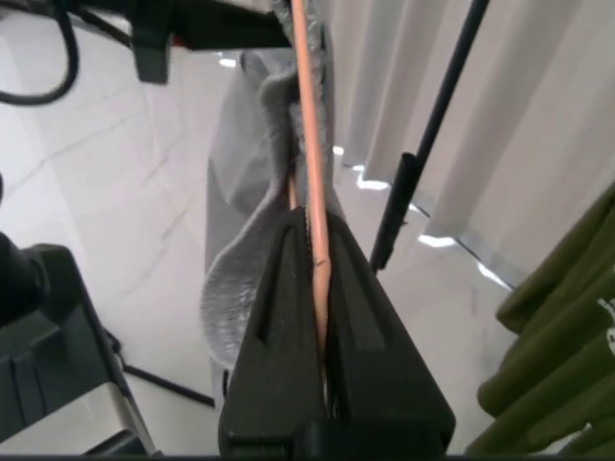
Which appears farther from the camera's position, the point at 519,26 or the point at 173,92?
the point at 173,92

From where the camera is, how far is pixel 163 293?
4.381 feet

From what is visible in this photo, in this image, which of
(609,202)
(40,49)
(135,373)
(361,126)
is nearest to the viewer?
(609,202)

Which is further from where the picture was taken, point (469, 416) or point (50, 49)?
point (50, 49)

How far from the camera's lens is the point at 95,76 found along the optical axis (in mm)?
2286

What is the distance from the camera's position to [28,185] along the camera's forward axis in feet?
5.247

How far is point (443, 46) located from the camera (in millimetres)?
1427

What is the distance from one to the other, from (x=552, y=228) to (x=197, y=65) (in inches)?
83.47

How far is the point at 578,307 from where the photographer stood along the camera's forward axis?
1.894ft

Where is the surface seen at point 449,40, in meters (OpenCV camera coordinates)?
(0.460, -0.625, 1.395)

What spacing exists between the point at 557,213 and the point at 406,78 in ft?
2.285

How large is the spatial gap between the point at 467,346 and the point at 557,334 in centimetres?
81.0

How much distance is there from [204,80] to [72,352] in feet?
7.435

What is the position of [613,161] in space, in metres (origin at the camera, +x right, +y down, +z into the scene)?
(0.790, -0.178, 1.135)

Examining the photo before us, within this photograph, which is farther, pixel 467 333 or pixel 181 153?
pixel 181 153

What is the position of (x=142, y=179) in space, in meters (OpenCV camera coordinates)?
(-0.705, -0.217, 1.719)

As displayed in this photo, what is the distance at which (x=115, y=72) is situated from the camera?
2342mm

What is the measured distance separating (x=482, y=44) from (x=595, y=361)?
3.517 ft

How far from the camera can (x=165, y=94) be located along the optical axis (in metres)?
2.233

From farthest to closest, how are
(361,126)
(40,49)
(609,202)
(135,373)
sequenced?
(40,49) → (361,126) → (135,373) → (609,202)

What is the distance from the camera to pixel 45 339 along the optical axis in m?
0.421

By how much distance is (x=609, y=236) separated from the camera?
1.854ft

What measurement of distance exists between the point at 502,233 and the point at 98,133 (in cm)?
179.3
